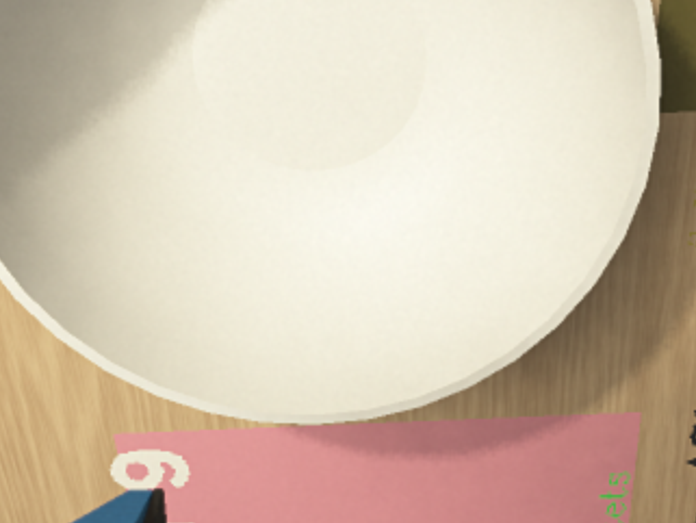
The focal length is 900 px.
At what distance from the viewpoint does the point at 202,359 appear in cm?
23.7

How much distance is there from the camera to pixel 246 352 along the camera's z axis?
0.794 feet

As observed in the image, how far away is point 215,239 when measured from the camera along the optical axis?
253mm

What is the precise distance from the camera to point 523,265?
229mm

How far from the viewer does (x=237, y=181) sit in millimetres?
255

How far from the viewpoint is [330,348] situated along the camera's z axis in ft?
0.802

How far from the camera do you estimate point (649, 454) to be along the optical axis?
0.308 m

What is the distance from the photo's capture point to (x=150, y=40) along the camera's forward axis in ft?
0.775
